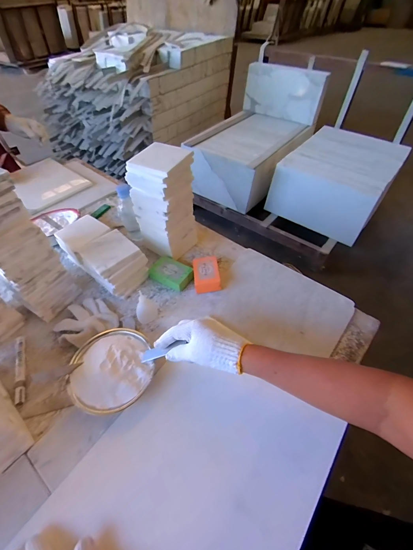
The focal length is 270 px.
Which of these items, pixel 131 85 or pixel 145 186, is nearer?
pixel 145 186

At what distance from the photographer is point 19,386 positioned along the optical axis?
503 millimetres

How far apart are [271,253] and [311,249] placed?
337 millimetres

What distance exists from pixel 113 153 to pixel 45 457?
7.265ft

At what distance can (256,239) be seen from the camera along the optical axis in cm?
198.4

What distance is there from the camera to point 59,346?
557mm

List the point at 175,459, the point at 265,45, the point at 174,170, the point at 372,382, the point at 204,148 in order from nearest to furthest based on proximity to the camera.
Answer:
the point at 372,382 < the point at 175,459 < the point at 174,170 < the point at 204,148 < the point at 265,45

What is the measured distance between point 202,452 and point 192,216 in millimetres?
500

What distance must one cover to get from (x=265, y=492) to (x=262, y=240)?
5.592 feet

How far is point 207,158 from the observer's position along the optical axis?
1.781 meters

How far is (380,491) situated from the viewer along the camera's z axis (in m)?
1.171

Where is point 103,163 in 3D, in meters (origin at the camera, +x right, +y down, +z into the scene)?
(-0.863, -0.936, 2.267)

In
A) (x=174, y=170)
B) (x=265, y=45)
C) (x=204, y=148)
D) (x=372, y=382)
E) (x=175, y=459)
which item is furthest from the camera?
(x=265, y=45)

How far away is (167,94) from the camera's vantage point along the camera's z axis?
2.019 meters

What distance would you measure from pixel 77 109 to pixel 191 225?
2101mm

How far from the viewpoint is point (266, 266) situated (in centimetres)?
66.8

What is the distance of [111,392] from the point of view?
446 millimetres

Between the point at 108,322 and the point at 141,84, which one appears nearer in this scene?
the point at 108,322

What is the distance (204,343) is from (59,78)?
2553 mm

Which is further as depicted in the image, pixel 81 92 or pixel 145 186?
pixel 81 92

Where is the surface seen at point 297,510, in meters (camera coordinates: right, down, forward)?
(0.125, 0.323, 0.371)

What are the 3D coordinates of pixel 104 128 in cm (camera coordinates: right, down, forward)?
(-77.2, -111.7, 205.8)

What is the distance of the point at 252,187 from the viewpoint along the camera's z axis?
180.3cm
